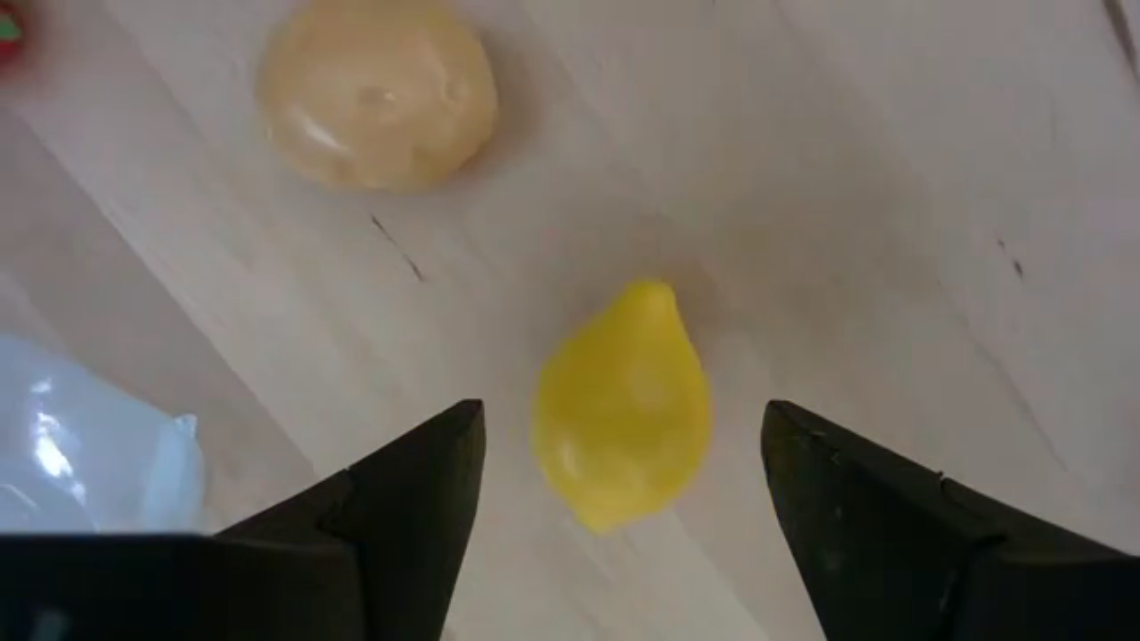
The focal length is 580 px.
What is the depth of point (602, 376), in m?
0.13
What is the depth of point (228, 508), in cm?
19.5
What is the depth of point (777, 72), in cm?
13.2
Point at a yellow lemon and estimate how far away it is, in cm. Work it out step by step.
Position in the image: (622, 428)
Edges: (586, 326), (658, 512)
Size in the image = √((658 - 586)² + (512 - 326)²) = 199 px
True size ≈ 4.5 cm
Distance = focal length · true size / size in the image = 580 · 4.5 / 199 = 13.1 cm
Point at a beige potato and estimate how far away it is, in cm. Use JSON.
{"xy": [380, 93], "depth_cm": 11.5}
